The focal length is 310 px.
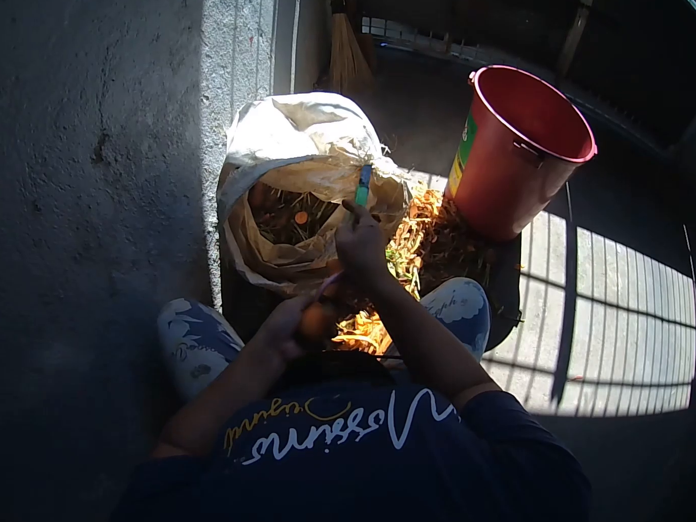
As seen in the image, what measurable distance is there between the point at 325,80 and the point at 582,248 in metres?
1.529

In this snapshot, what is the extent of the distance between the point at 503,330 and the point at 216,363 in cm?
94.3

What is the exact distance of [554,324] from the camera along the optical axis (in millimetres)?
999

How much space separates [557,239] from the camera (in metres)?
1.150

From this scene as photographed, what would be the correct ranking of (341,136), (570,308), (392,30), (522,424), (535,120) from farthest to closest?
(392,30)
(570,308)
(535,120)
(341,136)
(522,424)

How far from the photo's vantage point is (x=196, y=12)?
1.527 feet

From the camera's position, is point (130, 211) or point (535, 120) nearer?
point (130, 211)

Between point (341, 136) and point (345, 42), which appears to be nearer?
point (341, 136)

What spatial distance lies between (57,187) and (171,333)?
316 mm

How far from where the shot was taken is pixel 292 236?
2.577ft

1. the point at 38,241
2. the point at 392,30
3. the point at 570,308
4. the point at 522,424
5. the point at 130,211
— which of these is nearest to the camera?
the point at 522,424

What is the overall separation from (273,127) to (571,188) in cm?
146.4

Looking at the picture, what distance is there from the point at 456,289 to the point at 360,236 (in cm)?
24.1

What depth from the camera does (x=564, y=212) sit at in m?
1.213

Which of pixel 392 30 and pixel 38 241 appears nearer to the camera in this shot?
pixel 38 241

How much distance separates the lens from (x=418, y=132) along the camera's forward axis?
1.423 meters

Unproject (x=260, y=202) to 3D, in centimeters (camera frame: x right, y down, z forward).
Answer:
(-23.7, -16.1, 82.1)

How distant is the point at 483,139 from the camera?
0.790m

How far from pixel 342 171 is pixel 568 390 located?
3.717 feet

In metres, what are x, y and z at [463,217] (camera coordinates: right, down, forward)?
(0.425, -0.156, 1.079)

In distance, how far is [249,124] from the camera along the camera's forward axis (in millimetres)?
676

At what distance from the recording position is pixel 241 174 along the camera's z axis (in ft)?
1.786

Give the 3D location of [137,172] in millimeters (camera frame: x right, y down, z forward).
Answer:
(-380, -164, 461)
